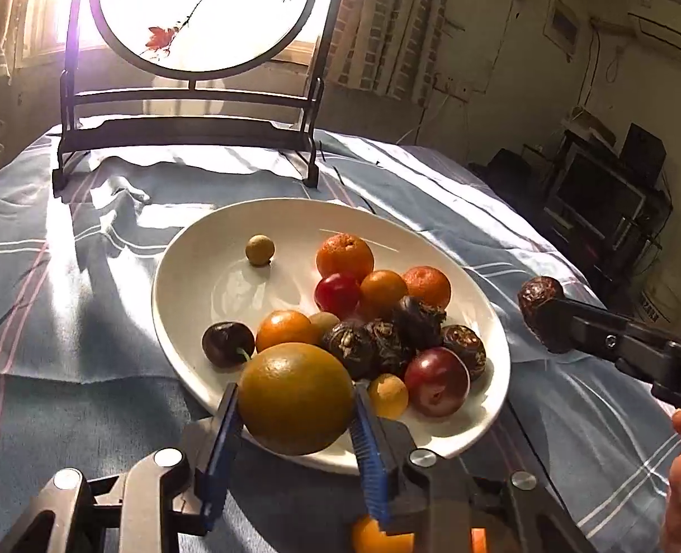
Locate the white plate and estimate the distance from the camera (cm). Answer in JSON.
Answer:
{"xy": [187, 300], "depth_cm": 20.4}

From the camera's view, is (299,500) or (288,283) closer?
(299,500)

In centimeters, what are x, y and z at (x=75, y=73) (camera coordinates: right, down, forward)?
(-31.9, -27.4, 28.1)

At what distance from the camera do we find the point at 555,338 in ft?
0.422

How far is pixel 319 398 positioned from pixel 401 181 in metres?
0.536

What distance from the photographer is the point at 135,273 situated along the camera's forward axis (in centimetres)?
22.7

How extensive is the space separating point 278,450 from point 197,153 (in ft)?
1.546

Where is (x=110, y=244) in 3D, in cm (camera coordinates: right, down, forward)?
(-18.1, -3.0, 23.0)

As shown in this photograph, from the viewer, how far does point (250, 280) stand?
251 millimetres

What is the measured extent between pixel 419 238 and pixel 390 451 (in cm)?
26.7

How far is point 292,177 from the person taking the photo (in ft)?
1.554

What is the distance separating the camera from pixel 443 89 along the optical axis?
1.194m

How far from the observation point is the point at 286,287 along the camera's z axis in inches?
10.15

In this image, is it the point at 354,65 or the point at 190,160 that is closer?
the point at 190,160

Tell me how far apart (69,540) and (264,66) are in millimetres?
1211

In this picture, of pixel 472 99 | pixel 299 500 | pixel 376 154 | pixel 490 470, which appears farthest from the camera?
pixel 472 99

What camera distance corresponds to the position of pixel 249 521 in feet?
0.410

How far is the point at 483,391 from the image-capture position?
20.9cm
